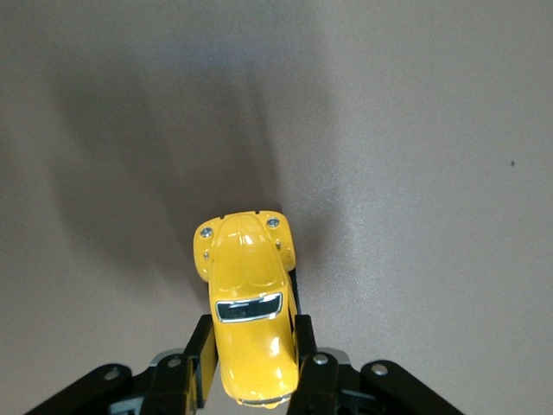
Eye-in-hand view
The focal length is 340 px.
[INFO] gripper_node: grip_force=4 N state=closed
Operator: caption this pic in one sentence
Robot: A yellow toy car sits between two black gripper fingers above a plain grey surface.
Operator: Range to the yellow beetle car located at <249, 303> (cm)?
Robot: About 13.5 centimetres from the camera.
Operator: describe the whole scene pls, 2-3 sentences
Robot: Two black gripper fingers reach in from the bottom edge on either side of a small yellow toy car with a dark window. The background is a plain grey surface with a soft dark shadow spreading up and to the left of the car. Apart from a tiny dark speck on the right, the rest of the surface is empty.
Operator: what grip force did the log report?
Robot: The log reported a grip force of 4 N.
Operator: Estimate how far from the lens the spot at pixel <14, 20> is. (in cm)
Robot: 14.4 centimetres from the camera.
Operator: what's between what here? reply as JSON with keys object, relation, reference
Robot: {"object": "yellow toy car", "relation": "between", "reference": "black gripper fingers"}
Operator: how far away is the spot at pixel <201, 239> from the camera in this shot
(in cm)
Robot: About 14.8 centimetres from the camera.
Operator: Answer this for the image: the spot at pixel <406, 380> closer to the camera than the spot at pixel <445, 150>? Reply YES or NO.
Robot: YES
